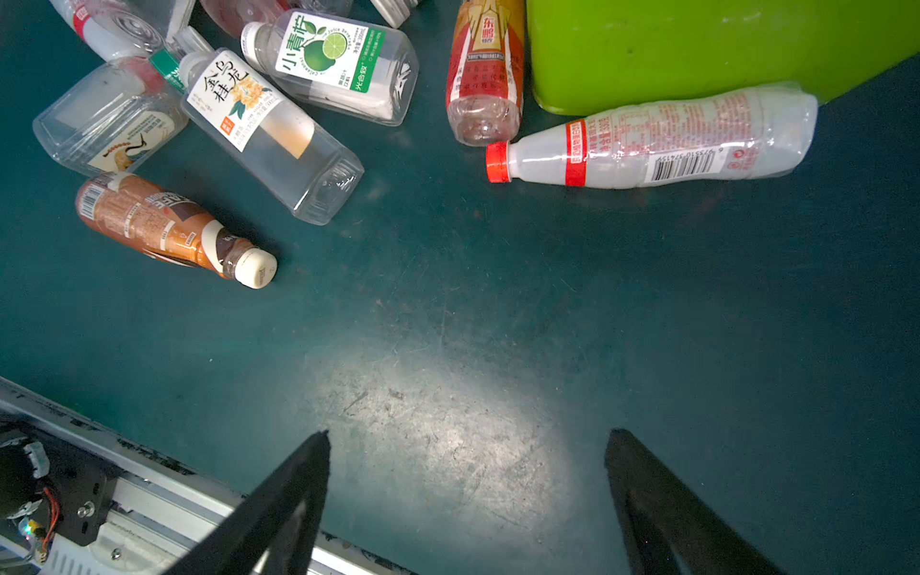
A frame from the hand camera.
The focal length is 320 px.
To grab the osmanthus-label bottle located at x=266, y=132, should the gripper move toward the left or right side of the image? left
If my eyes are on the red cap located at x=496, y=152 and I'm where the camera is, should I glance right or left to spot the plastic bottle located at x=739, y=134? right
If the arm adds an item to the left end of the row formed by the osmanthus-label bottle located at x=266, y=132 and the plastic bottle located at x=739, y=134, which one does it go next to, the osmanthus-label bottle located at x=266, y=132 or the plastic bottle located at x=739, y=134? the osmanthus-label bottle
